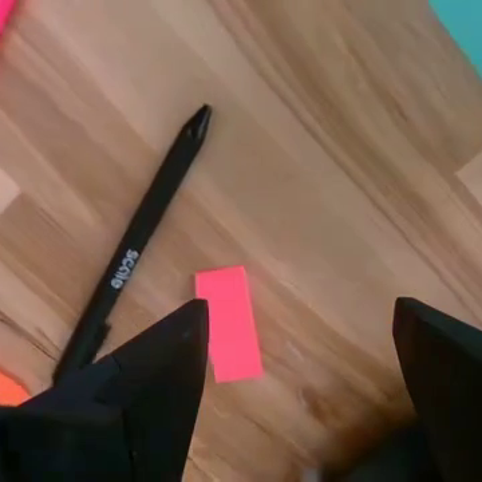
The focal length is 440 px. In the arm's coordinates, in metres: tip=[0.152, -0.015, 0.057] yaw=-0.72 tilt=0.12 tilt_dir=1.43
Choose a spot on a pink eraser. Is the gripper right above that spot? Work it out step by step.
Pink eraser: pixel (228, 340)
Going straight down, the gripper lands at: (301, 240)
Error right in the image ≈ -0.031 m
Error up in the image ≈ -0.044 m
Image right, in the arm's axes = (cos(yaw), sin(yaw)) = (cos(-0.72), sin(-0.72)) = (0.752, -0.659)
Image up, in the arm's axes = (-sin(yaw), cos(yaw)) = (0.659, 0.752)
Move = error right × image right + error up × image up = -0.031 × (0.752, -0.659) + (-0.044) × (0.659, 0.752) = (-0.052, -0.013) m
New position = tip + move = (0.152, -0.015) + (-0.052, -0.013) = (0.100, -0.028) m
Length of the move = √((-0.052)² + (-0.013)²) = 0.054 m
Lined up (within 0.02 m)? 0.054 ≥ 0.02, so no
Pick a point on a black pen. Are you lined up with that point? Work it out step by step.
Black pen: pixel (134, 261)
Going straight down, the gripper lands at: (301, 240)
Error right in the image ≈ -0.067 m
Error up in the image ≈ -0.007 m
Image right, in the arm's axes = (cos(yaw), sin(yaw)) = (cos(-0.72), sin(-0.72)) = (0.752, -0.659)
Image up, in the arm's axes = (-sin(yaw), cos(yaw)) = (0.659, 0.752)
Move = error right × image right + error up × image up = -0.067 × (0.752, -0.659) + (-0.007) × (0.659, 0.752) = (-0.055, 0.039) m
New position = tip + move = (0.152, -0.015) + (-0.055, 0.039) = (0.097, 0.024) m
Length of the move = √((-0.055)² + 0.039²) = 0.067 m
Lined up (within 0.02 m)? 0.067 ≥ 0.02, so no
